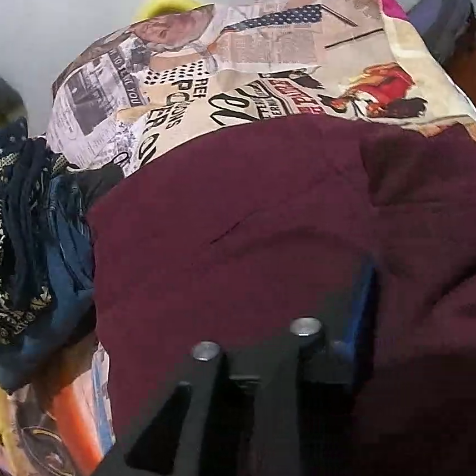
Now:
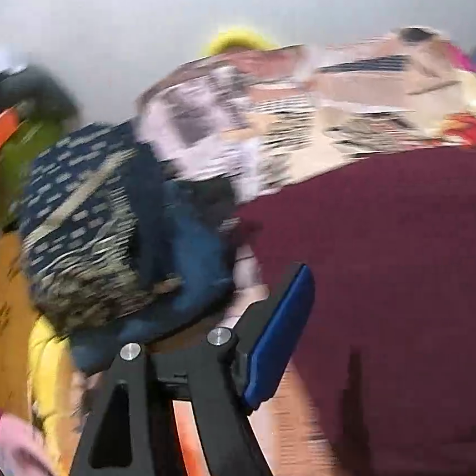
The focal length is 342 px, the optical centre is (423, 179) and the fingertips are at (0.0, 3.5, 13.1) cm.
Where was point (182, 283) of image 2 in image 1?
[51, 298]
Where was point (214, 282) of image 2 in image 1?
[78, 295]
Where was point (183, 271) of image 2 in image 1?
[51, 285]
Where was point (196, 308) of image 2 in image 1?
[70, 324]
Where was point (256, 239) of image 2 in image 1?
[95, 248]
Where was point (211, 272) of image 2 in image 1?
[76, 284]
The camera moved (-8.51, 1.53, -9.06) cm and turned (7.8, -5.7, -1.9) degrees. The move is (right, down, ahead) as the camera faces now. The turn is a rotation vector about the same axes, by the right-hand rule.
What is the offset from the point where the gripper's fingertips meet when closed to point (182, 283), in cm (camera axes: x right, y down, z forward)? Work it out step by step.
Match in image 1: (51, 298)
Lens distortion: too large to triangulate
Depth ≈ 24.9 cm
Right of the camera ≈ -22.5 cm
Down from the camera ≈ 9.7 cm
From the fingertips = (right, down, depth) − fingertips = (-22.5, 9.7, 24.9) − (0.0, 3.5, 13.1) = (-22.5, 6.2, 11.8) cm
If I closed now, would that point be between the fingertips? no
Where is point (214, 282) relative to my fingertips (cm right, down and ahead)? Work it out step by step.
Match in image 1: (78, 295)
Lens distortion: too large to triangulate
Depth ≈ 26.6 cm
Right of the camera ≈ -19.7 cm
Down from the camera ≈ 9.7 cm
From the fingertips = (right, down, depth) − fingertips = (-19.7, 9.7, 26.6) − (0.0, 3.5, 13.1) = (-19.7, 6.2, 13.5) cm
If I closed now, would that point be between the fingertips? no
